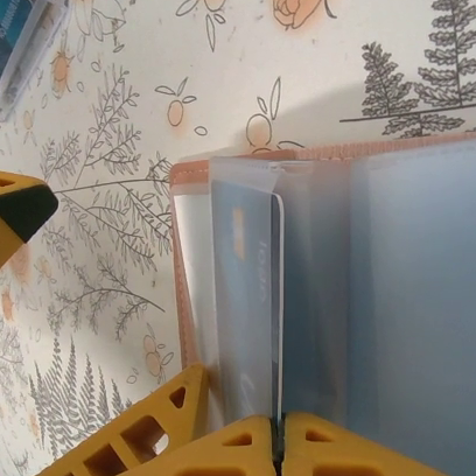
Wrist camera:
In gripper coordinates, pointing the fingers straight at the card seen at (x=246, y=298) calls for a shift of 0.7 centimeters left and 2.3 centimeters up.
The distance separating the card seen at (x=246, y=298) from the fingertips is 3.0 centimeters.
